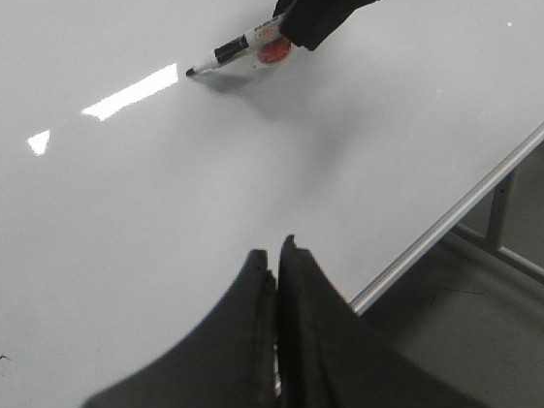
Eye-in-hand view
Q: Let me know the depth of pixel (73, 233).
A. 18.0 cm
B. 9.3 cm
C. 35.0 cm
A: C
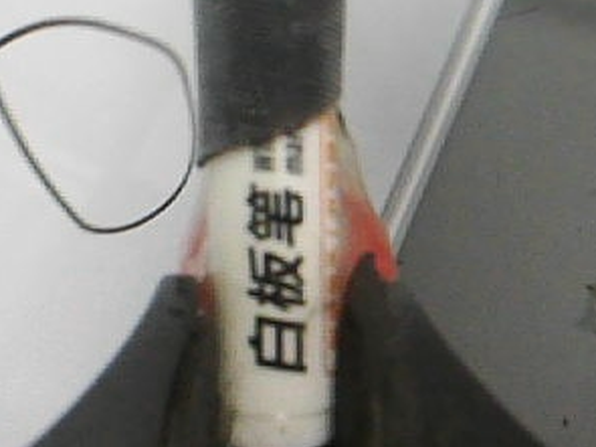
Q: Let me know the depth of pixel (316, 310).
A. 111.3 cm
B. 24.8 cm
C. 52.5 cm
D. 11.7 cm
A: D
